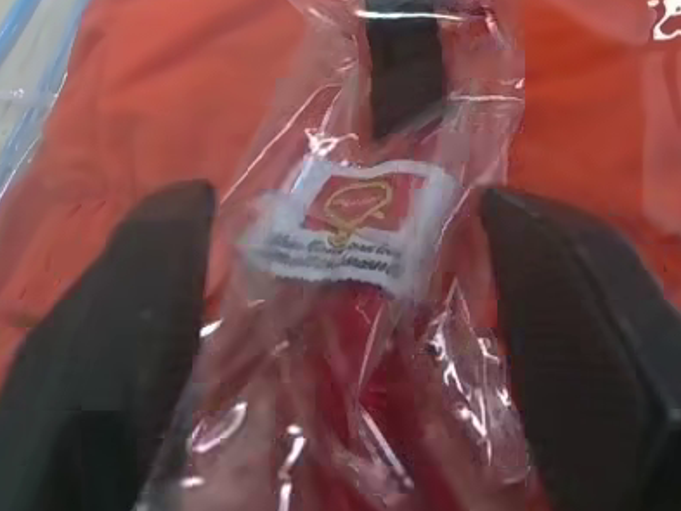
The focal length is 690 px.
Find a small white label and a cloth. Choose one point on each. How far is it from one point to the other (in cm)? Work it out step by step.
Small white label: at (347, 222), depth ≈ 10.4 cm
Cloth: at (170, 14), depth ≈ 15.4 cm
Offset across the image ≈ 5.6 cm
Depth offset = 15.4 - 10.4 = 5.0 cm
Total distance = √(offset across the image² + depth offset²) = √(5.6² + 5.0²) = 7.5 cm
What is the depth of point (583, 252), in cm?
7.4
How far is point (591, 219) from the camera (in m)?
0.079
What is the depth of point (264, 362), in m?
0.096
